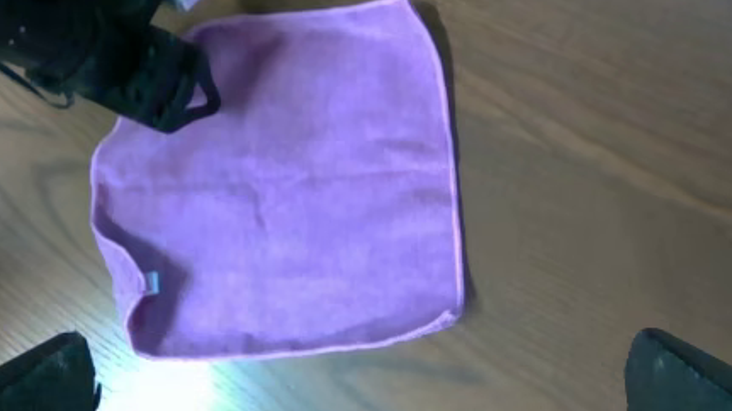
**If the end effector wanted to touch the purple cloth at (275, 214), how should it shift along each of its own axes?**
left: 6.3 cm / down: 14.5 cm / forward: 32.0 cm

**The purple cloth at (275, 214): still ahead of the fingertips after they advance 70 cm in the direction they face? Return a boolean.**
false

